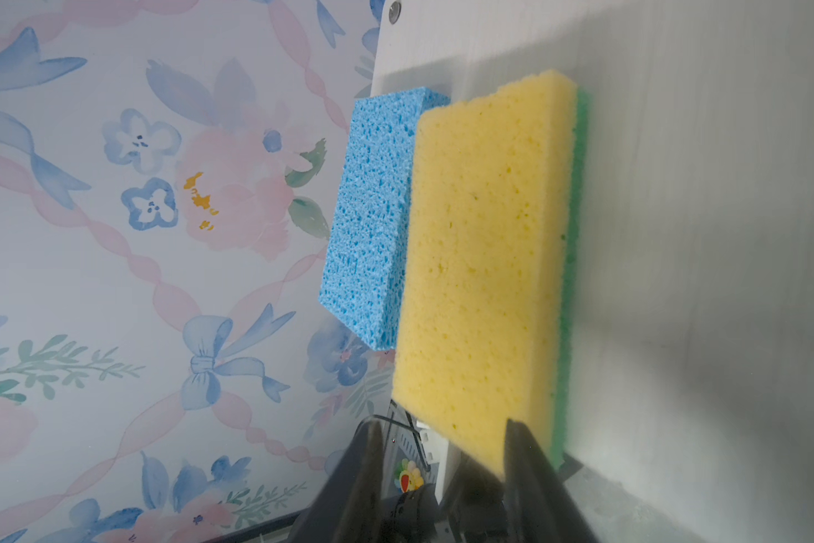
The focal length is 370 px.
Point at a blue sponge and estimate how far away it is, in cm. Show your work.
Pixel: (361, 292)
Endpoints: (351, 330), (404, 91)
Size in the image = √((404 - 351)² + (330 - 91)²) = 245 px
Real size ≈ 12.1 cm
Depth = focal length × real size / size in the image = 370 × 12.1 / 245 = 18.3 cm
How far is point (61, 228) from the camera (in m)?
0.422
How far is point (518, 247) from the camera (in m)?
0.118
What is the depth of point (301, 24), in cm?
54.7
